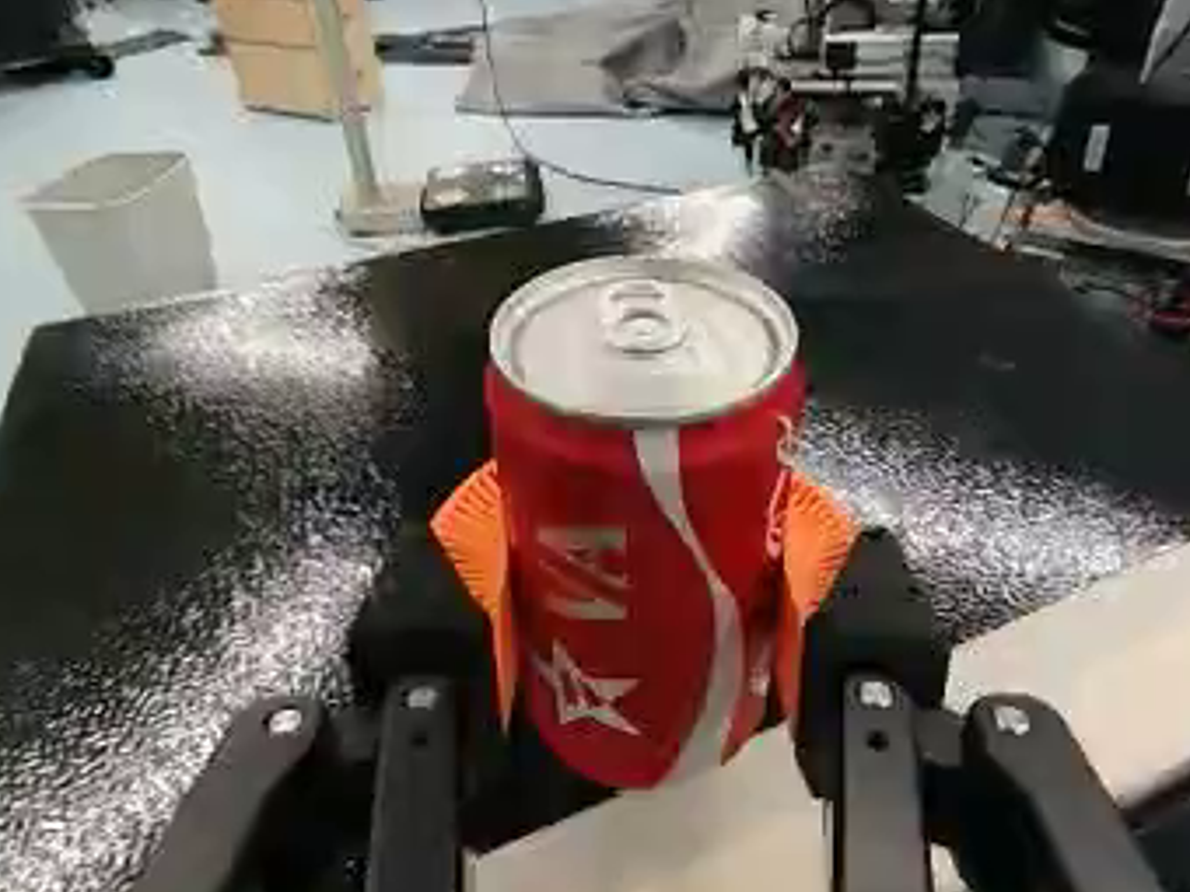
Question: Length of the red drink can (longest side)?
Answer: Roughly 11.2 cm.

Question: Guess how far the red drink can is from the lens.
Answer: About 15.8 cm.

Question: Planning a pinch grasp on the red drink can: how wide is it?
Answer: About 4.9 cm across.

